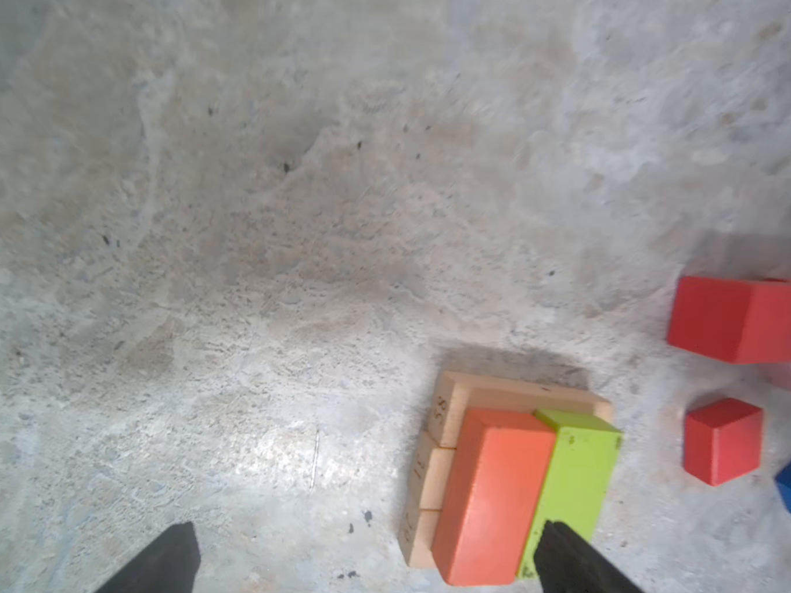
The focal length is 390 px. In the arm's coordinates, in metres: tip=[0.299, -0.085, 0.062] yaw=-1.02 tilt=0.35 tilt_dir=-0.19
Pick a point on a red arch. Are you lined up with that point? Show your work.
Red arch: at (759, 316)
Going straight down, the gripper lands at: (331, 429)
Offset right in the picture ≈ 0.162 m
Offset up in the picture ≈ 0.039 m
Picture right, in the arm's axes = (cos(yaw), sin(yaw)) = (cos(-1.02), sin(-1.02)) = (0.523, -0.852)
Picture up, in the arm's axes = (-sin(yaw), cos(yaw)) = (0.852, 0.523)
Move = offset right × picture right + offset up × picture up = 0.162 × (0.523, -0.852) + 0.039 × (0.852, 0.523) = (0.118, -0.118) m
Goal = tip + move = (0.299, -0.085) + (0.118, -0.118) = (0.417, -0.203) m
Length of the move = √(0.118² + (-0.118)²) = 0.167 m
Lined up (within 0.02 m)? 0.167 ≥ 0.02, so no
